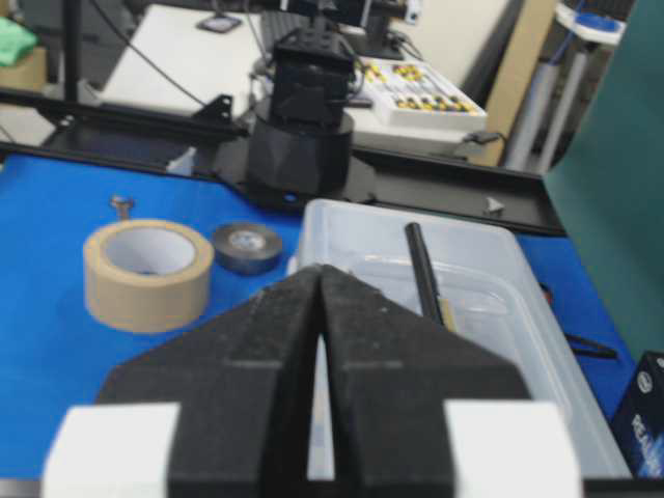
Need the closer of the spot at pixel (175, 441) and the spot at pixel (339, 329) to the camera.
A: the spot at pixel (175, 441)
B: the spot at pixel (339, 329)
A: the spot at pixel (175, 441)
Tell me the distance from the viewpoint to the spot at pixel (400, 319).
A: 11 cm
B: 37 cm
C: 20 cm
A: 11 cm
Need to know if the spot at pixel (507, 413) is further from the camera than the spot at pixel (388, 323).
A: No
B: Yes
A: No
Using depth, how far is the spot at pixel (400, 319) from the spot at pixel (175, 441)?
A: 5 cm
B: 10 cm
A: 5 cm
4.6 cm — is the spot at pixel (489, 392) closer than that to the camera?
A: No
B: Yes
A: No
how far away is the spot at pixel (487, 460) from the camera in this shot
A: 14 cm
B: 7 cm
B: 7 cm
